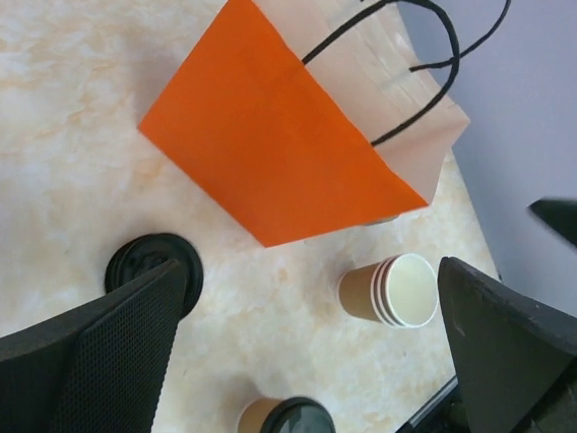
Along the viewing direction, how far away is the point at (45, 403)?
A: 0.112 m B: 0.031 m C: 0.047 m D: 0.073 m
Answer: D
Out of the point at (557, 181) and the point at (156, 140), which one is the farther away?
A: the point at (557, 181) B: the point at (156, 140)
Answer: A
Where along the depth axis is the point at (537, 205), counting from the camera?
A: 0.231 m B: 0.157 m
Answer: A
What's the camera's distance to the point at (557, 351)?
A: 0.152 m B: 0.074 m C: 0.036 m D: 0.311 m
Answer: B
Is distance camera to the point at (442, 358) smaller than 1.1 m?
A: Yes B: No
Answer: A
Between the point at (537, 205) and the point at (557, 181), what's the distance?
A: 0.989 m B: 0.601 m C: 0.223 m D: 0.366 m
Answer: B
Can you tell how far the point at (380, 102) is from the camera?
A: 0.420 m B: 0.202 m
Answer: A
